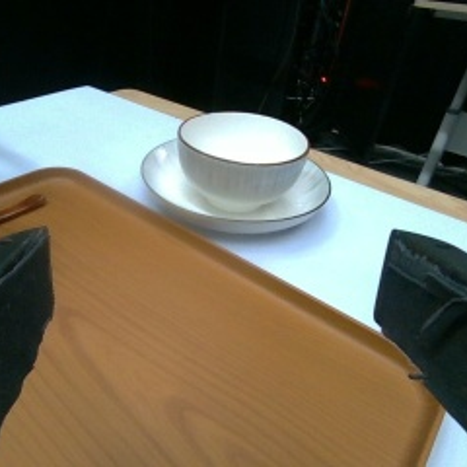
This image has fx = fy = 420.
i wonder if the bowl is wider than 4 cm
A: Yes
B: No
A

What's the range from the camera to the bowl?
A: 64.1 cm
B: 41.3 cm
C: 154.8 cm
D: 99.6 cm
B

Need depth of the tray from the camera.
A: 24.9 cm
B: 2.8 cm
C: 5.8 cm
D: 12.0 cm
A

